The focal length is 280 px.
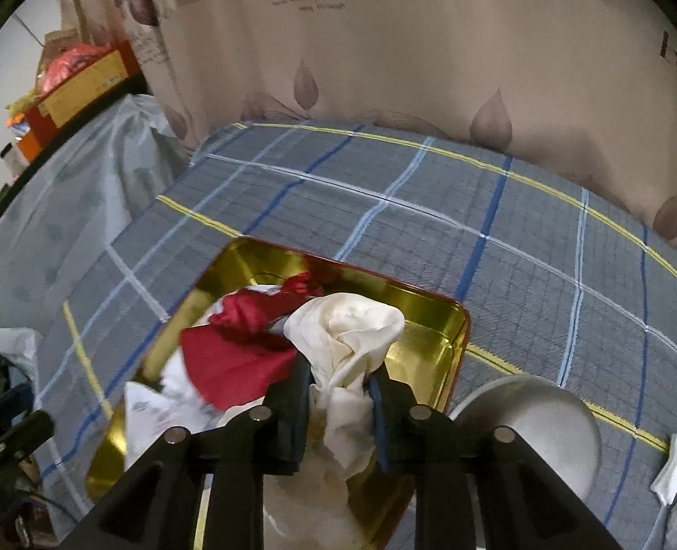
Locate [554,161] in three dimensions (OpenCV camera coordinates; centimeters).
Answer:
(25.5, -13.7, 24.3)

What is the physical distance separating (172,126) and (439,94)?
1.650 feet

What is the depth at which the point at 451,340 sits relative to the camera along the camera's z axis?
17.0cm

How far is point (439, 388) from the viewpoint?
158 mm

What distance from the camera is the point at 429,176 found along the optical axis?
28.8cm

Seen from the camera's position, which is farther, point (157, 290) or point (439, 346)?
point (157, 290)

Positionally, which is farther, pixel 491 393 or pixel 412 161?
pixel 412 161

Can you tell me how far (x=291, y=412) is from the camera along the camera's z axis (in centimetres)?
7.9

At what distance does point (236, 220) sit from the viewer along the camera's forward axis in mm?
290

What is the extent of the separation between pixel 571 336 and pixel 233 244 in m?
0.276

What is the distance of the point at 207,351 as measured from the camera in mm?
131

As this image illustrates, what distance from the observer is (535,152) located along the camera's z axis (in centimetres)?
25.3

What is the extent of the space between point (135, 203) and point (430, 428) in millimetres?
851

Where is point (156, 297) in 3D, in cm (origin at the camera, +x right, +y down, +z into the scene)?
(-18.4, 2.0, 24.3)

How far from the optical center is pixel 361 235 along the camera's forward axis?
0.819 feet

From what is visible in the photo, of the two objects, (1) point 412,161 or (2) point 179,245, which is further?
(1) point 412,161
